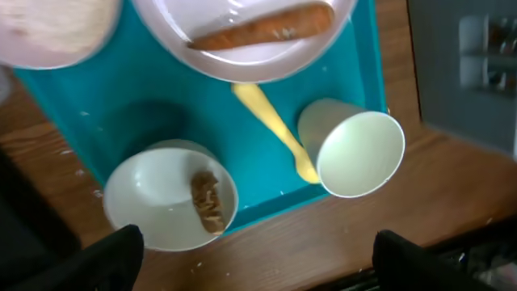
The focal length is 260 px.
- Which way should the camera turn, left or right, for the cup at x=352, y=138 to still be visible after whatever is at the centre of the current view has left the frame?
- Right
- Would the cup at x=352, y=138 have to move rightward in the picture to reach its centre?
- No
